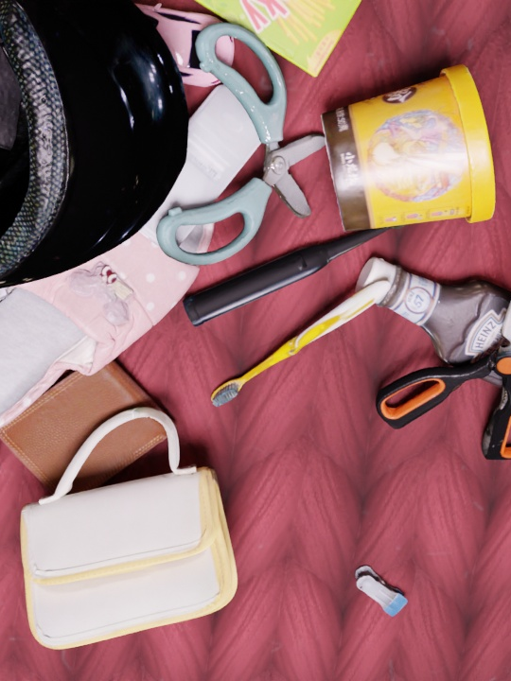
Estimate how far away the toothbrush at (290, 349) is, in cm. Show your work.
Edge pixels: (210, 400), (391, 282)
True size across the view ~ 18.2 cm
Size in the image = sqrt((391 - 210)**2 + (400 - 282)**2) = 216 px
Focal length ~ 870 px
Distance = focal length * true size / size in the image = 870 * 18.2 / 216 = 73.3 cm
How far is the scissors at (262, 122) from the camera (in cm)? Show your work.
Edge pixels: (243, 27), (192, 265)
True size across the view ~ 18.6 cm
Size in the image = sqrt((243 - 192)**2 + (265 - 27)**2) = 243 px
Distance = focal length * true size / size in the image = 870 * 18.6 / 243 = 66.6 cm
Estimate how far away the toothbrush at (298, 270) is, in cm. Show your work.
Edge pixels: (187, 316), (384, 228)
True size across the view ~ 18.0 cm
Size in the image = sqrt((384 - 187)**2 + (316 - 228)**2) = 216 px
Distance = focal length * true size / size in the image = 870 * 18.0 / 216 = 72.5 cm
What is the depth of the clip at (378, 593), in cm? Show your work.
Edge pixels: (356, 569), (402, 609)
True size across the view ~ 5.9 cm
Size in the image = sqrt((402 - 356)**2 + (609 - 569)**2) = 61 px
Distance = focal length * true size / size in the image = 870 * 5.9 / 61 = 84.1 cm
